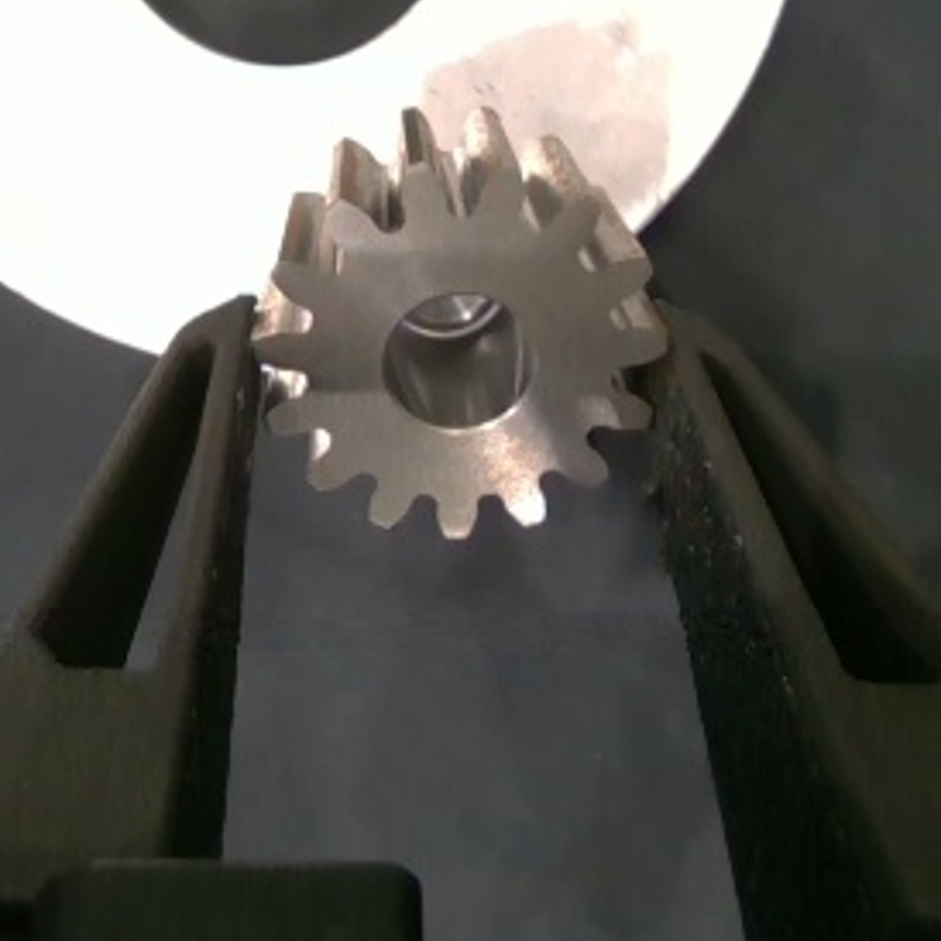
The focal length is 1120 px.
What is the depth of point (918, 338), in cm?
16.9
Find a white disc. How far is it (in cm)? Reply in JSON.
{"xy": [104, 152], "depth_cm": 15.4}
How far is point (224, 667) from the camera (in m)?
0.088
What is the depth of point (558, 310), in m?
0.108
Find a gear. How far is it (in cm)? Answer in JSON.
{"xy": [410, 393], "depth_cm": 11.6}
